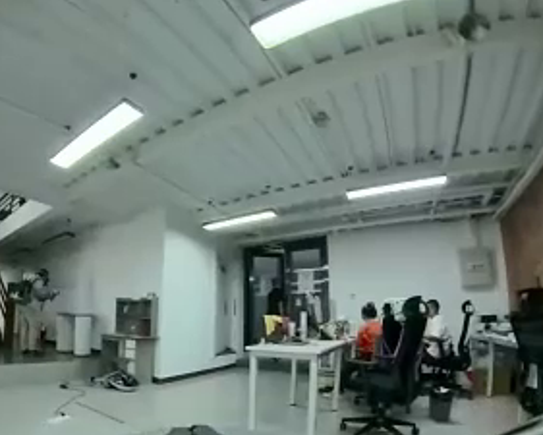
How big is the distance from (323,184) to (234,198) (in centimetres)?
140.9

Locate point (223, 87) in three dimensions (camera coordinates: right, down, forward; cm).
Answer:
(-38.2, -116.1, 258.7)

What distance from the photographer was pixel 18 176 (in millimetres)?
3129

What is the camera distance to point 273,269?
613.3cm

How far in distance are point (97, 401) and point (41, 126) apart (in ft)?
10.337

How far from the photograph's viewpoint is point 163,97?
2558 mm

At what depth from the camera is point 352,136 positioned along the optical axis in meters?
3.484

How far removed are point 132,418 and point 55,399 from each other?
1107mm

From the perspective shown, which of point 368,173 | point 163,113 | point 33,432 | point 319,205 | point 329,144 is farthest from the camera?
point 319,205

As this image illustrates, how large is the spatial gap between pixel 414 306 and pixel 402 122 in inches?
78.13

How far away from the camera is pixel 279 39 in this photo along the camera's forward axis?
1734mm

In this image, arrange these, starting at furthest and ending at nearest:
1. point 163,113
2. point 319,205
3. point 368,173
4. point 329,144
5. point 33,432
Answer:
1. point 319,205
2. point 368,173
3. point 329,144
4. point 163,113
5. point 33,432

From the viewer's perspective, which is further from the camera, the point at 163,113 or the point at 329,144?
the point at 329,144

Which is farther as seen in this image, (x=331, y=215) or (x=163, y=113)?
(x=331, y=215)

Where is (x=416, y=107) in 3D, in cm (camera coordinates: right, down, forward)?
(148.6, -114.1, 301.9)

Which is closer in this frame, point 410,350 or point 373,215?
point 410,350

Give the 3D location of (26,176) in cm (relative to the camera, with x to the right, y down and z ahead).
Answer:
(-333.6, -76.7, 324.8)

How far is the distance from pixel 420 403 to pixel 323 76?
145.76 inches

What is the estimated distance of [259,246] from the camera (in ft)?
21.032

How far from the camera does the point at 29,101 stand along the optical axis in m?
2.138

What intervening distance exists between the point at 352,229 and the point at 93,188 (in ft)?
15.290

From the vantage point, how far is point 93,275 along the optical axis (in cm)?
473.5

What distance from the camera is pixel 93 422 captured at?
1.832 meters
